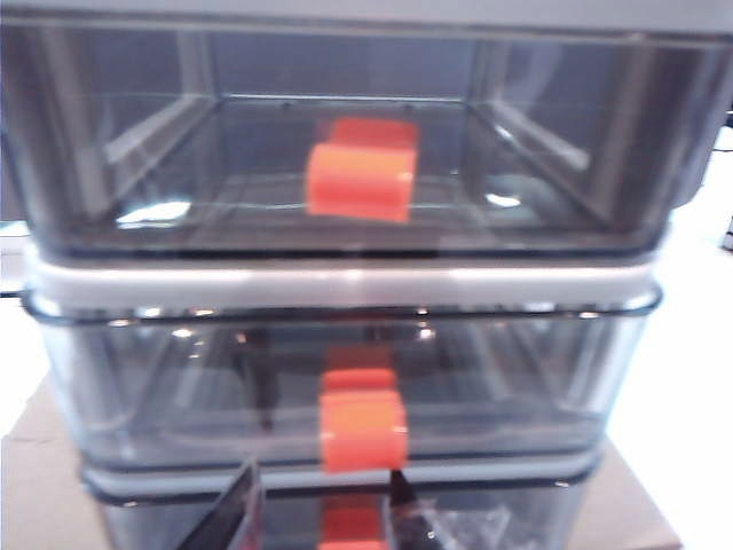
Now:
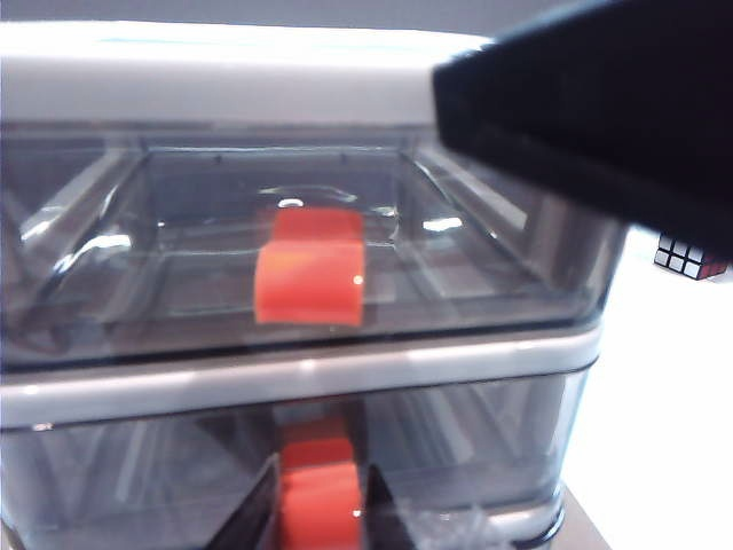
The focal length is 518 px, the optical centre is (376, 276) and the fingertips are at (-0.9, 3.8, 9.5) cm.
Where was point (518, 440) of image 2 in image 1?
[561, 387]
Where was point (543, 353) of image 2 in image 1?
[594, 282]
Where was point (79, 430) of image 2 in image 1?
[146, 333]
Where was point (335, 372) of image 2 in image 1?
[379, 284]
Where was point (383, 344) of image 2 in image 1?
[427, 260]
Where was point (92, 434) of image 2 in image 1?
[158, 342]
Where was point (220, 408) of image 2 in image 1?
[273, 316]
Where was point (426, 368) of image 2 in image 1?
[470, 287]
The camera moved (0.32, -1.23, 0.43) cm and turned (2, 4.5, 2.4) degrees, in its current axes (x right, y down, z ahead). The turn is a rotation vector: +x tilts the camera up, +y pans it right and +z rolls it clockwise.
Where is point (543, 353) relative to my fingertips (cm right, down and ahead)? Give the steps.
Match in image 1: (594, 282)
Lens distortion: small
Corrected for the turn = (594, 282) rotated by (-2, -4.5, -2.4) degrees = (548, 292)
Parallax in y = 292 − 353 = -61 px
Pixels from centre = 292 − 276 = 16 px
Depth = (focal length × move down − pixels from centre × move ahead) ÷ parallax = (518 × (-1.23) − 16 × 0.43) ÷ (-61) = (-637.14 − 6.88) ÷ (-61) = -644.02 ÷ (-61) = 10.6 cm
Right of the camera = (x − centre x) × depth ÷ focal length = (543 − 376) × 10.6 ÷ 518 = 3.4 cm
Down from the camera = (y − centre y) × depth ÷ focal length = (353 − 276) × 10.6 ÷ 518 = 1.6 cm
Offset = (right, down, depth) − fingertips = (3.4, 1.6, 10.6) − (-0.9, 3.8, 9.5) = (4.3, -2.2, 1.1) cm
Would the fingertips close on that exact spot? no
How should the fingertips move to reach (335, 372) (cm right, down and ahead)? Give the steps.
Match in image 1: (379, 284)
Lens distortion: small
Corrected for the turn = (379, 284) rotated by (-2, -4.5, -2.4) degrees = (339, 303)
Parallax in y = 303 − 372 = -69 px
Pixels from centre = 303 − 276 = 27 px
Depth = (focal length × move down − pixels from centre × move ahead) ÷ parallax = (518 × (-1.23) − 27 × 0.43) ÷ (-69) = (-637.14 − 11.61) ÷ (-69) = -648.75 ÷ (-69) = 9.4 cm
Right of the camera = (x − centre x) × depth ÷ focal length = (335 − 376) × 9.4 ÷ 518 = -0.7 cm
Down from the camera = (y − centre y) × depth ÷ focal length = (372 − 276) × 9.4 ÷ 518 = 1.7 cm
Offset = (right, down, depth) − fingertips = (-0.7, 1.7, 9.4) − (-0.9, 3.8, 9.5) = (0.2, -2.1, -0.1) cm
Would the fingertips close on that exact spot? no
